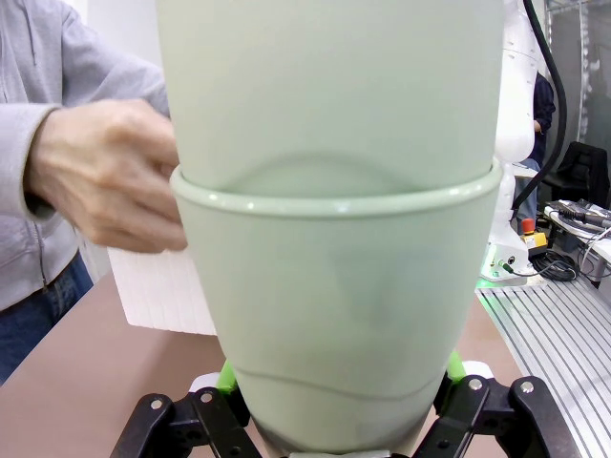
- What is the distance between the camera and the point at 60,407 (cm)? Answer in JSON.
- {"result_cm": 26.6}
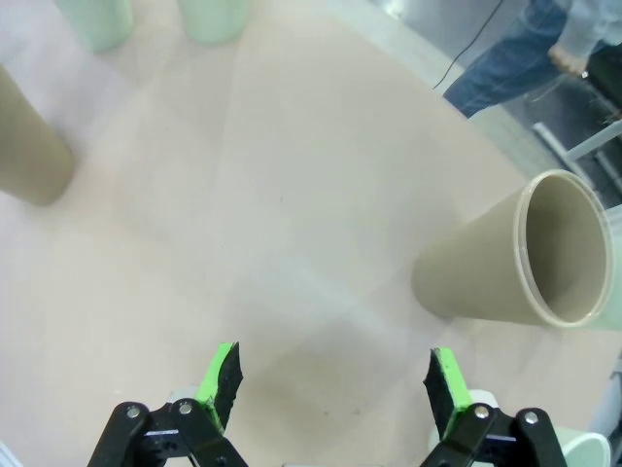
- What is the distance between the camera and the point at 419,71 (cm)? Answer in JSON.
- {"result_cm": 147.3}
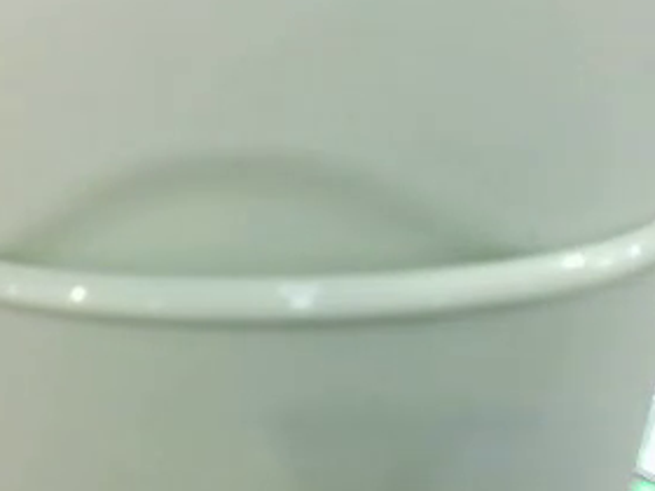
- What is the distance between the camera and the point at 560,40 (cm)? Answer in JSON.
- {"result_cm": 5.5}
